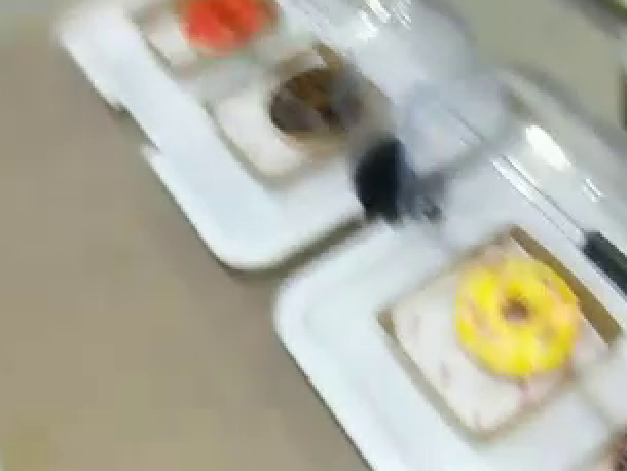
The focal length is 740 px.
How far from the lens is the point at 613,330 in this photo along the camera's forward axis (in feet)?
1.74

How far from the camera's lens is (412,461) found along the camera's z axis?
1.681 ft

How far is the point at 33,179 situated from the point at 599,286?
56.0 centimetres

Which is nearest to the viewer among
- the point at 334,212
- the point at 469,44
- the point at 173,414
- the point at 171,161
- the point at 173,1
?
the point at 469,44

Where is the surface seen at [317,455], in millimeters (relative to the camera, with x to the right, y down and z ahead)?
(4, 161, 530)

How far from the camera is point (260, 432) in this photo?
0.55m

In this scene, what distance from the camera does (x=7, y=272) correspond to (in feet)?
2.22

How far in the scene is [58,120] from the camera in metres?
0.79

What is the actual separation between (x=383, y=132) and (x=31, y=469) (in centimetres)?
42.0

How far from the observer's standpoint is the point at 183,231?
26.44 inches

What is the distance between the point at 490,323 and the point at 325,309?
13.0cm

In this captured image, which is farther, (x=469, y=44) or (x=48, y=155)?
(x=48, y=155)

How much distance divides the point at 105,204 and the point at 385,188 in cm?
28.0

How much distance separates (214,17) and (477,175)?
1.151ft

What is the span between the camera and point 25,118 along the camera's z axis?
0.80 meters

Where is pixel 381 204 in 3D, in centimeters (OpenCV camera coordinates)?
(5.5, -2.5, 60.7)

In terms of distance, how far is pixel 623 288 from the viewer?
359mm

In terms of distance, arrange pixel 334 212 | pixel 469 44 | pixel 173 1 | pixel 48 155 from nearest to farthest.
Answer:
pixel 469 44
pixel 334 212
pixel 48 155
pixel 173 1

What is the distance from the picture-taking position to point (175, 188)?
66.6cm

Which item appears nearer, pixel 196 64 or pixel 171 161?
pixel 171 161

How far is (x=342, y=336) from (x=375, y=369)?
0.125ft

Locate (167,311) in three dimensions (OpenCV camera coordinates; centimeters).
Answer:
(-12.4, 6.4, 62.4)

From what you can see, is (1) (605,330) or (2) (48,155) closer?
(1) (605,330)
